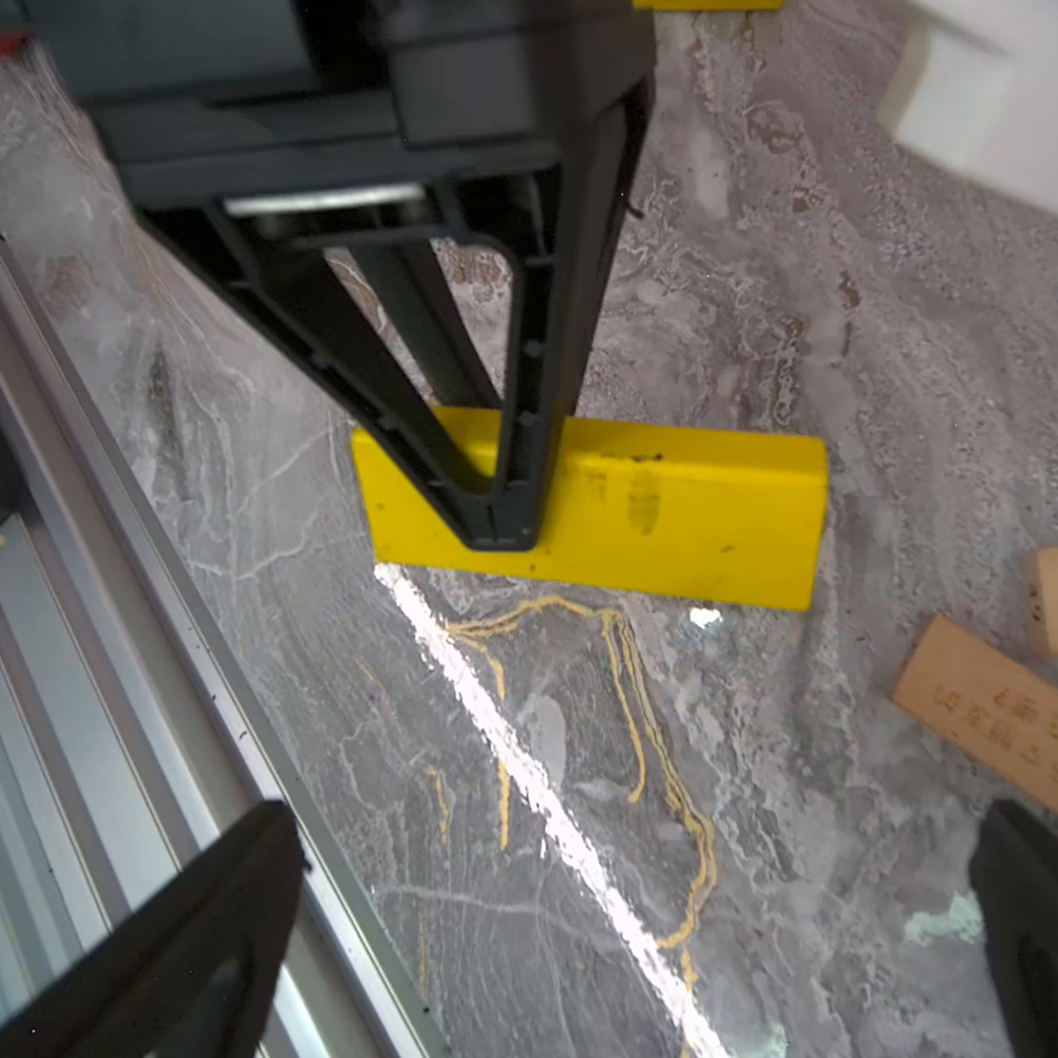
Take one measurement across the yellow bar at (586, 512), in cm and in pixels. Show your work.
Physical size ≈ 3.1 cm
Edges: (580, 584), (594, 420)
Size in pixels = √((594 - 580)² + (584 - 420)²) = 165 px
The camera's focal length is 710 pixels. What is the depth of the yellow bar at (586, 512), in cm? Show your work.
Distance = focal length × physical size / size in pixels = 710 × 3.1 / 165 = 13.3 cm
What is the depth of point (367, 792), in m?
0.223
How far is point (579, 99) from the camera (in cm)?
7.7
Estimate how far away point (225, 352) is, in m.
0.276
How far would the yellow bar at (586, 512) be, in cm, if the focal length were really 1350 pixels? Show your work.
Distance = focal length × physical size / size in pixels = 1350 × 3.1 / 165 = 25.4 cm
